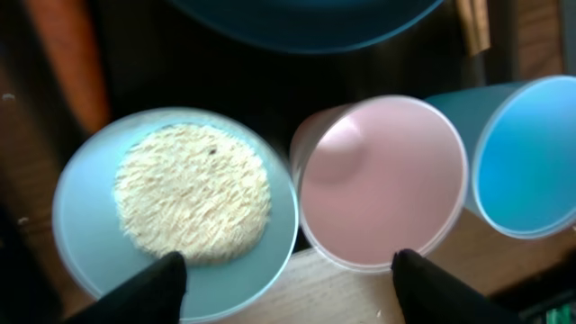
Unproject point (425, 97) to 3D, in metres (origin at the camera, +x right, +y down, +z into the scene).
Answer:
(0.096, -0.046, 0.207)

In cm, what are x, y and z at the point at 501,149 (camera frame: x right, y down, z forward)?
(13.6, -0.8, 18.7)

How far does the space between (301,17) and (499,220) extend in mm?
157

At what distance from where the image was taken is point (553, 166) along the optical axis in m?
0.161

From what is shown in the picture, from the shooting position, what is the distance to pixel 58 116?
0.173 meters

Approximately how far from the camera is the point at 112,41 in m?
0.169

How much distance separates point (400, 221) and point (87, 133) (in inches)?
7.51

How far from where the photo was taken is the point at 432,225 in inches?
5.62

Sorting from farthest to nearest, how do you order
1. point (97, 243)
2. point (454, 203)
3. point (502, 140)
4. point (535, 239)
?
point (535, 239) → point (502, 140) → point (97, 243) → point (454, 203)

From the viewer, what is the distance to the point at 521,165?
175 millimetres

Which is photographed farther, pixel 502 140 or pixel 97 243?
pixel 502 140

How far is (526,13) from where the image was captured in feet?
0.684

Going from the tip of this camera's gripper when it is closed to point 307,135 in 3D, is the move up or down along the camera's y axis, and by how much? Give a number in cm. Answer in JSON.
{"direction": "up", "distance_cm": 4.8}

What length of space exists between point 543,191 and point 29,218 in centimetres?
30.7

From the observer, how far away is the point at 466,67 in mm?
207

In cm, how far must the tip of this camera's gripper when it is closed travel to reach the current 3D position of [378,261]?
6.3

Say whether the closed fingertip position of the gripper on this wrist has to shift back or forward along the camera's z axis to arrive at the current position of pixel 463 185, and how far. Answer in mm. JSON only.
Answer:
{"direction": "forward", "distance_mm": 34}

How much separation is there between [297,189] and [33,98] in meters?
0.163

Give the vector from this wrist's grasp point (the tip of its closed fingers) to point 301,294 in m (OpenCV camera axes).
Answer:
(0.010, 0.071, 0.135)

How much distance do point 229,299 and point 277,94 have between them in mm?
129

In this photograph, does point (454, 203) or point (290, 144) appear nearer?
point (454, 203)

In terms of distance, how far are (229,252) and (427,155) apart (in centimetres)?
13.5

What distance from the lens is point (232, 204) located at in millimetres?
186

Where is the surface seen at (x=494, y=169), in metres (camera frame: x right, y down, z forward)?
(0.133, 0.005, 0.188)

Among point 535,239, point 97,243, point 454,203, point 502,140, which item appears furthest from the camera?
point 535,239

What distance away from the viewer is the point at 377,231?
0.520ft
